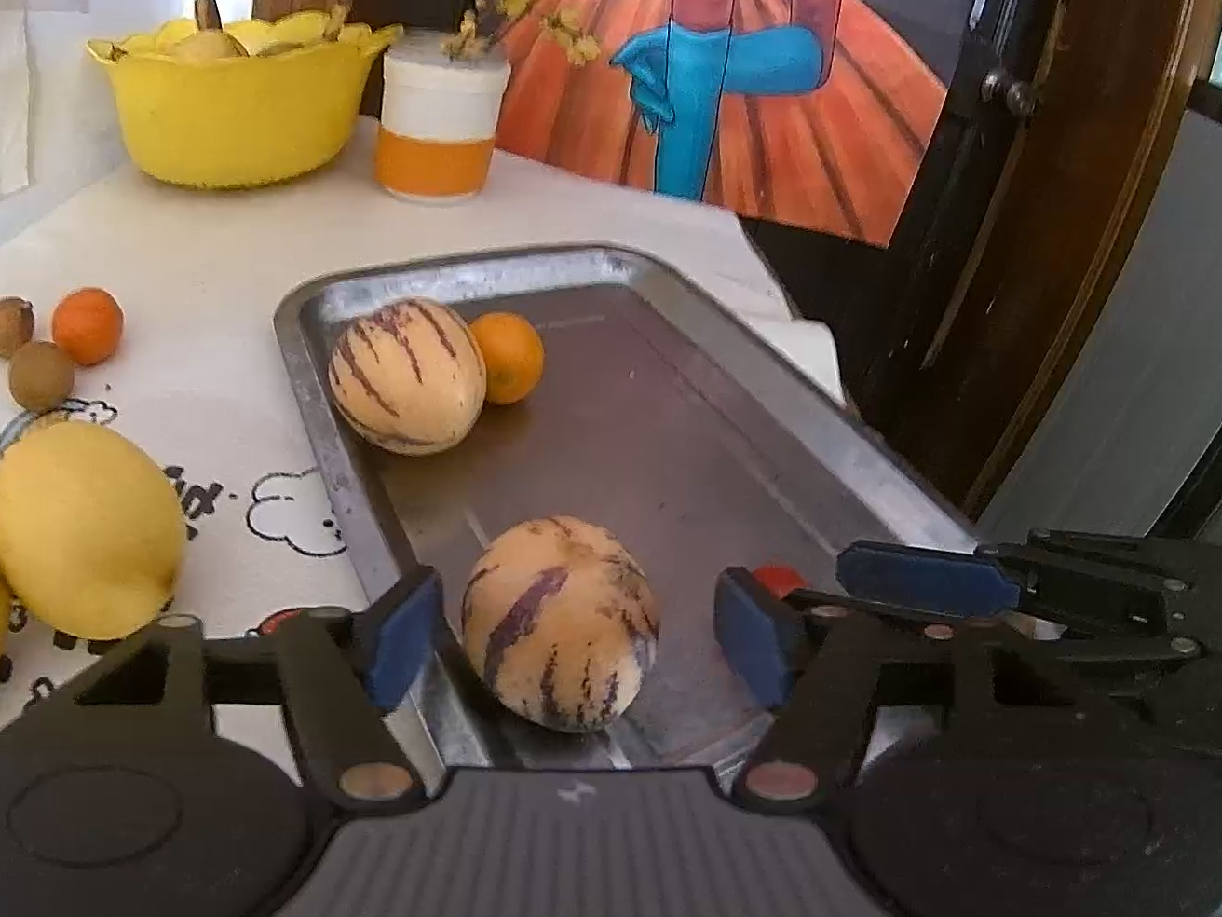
- I'm about to grab the striped melon. How wide is it?
a: 1.2 cm
b: 4.7 cm
c: 0.6 cm
d: 2.4 cm
- b
- From where this photo was taken, how far away is the striped melon?
a: 6.8 cm
b: 14.5 cm
- b
- I'd like to know the distance between the striped melon near (560, 623) and the metal tray near (759, 409).
a: 17.5 cm
b: 8.6 cm
- a
- How far into the scene is the metal tray, counting from the camera?
a: 246.3 cm
b: 121.1 cm
c: 29.2 cm
d: 59.5 cm
- c
